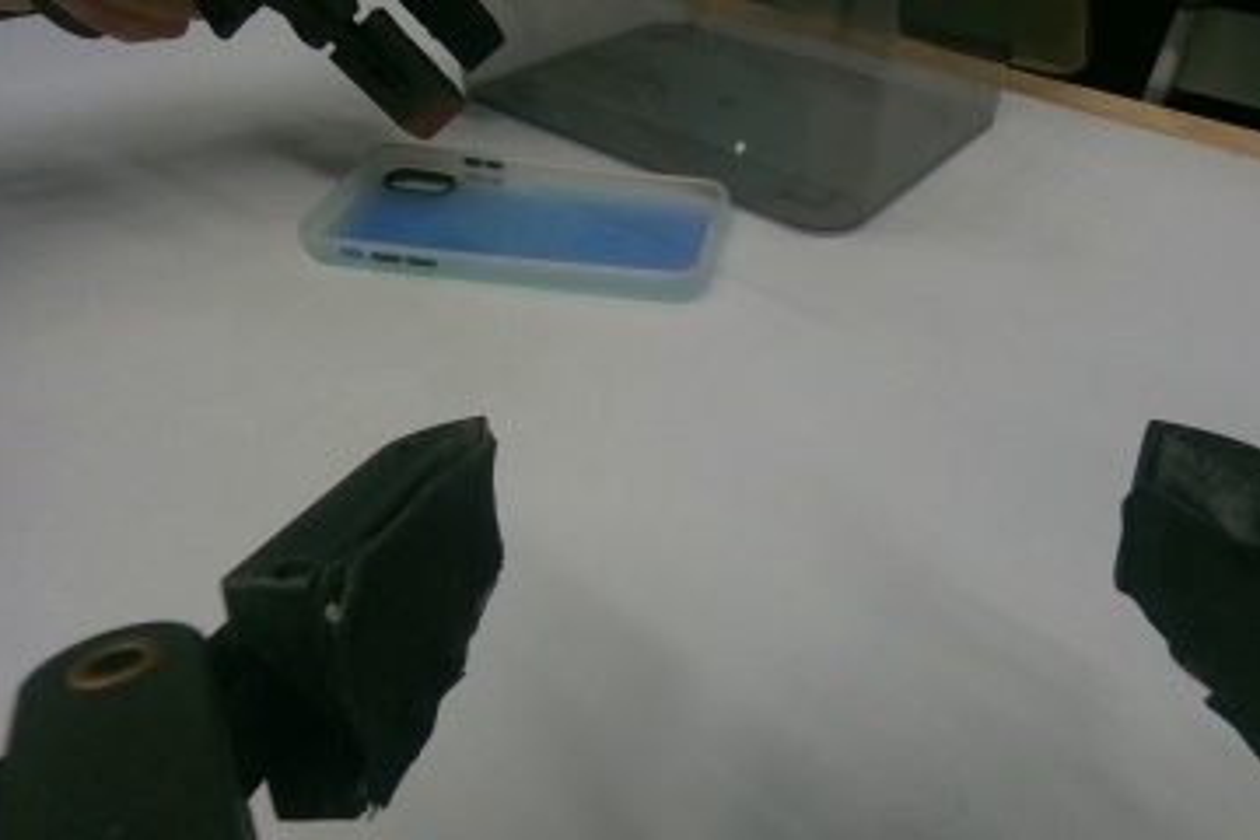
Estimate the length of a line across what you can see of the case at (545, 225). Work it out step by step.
Actual size ≈ 15.9 cm
Opposite edges: (324, 198), (723, 247)
Apparent size = √((723 − 324)² + (247 − 198)²) = 402 px
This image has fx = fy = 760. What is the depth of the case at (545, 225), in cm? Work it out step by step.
Depth = focal length × actual size ÷ apparent size = 760 × 15.9 ÷ 402 = 30.1 cm
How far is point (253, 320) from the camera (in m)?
0.244
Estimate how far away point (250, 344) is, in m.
0.235
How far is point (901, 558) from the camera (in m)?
0.184
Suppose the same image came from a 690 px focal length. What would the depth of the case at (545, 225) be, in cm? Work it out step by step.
Depth = focal length × actual size ÷ apparent size = 690 × 15.9 ÷ 402 = 27.3 cm
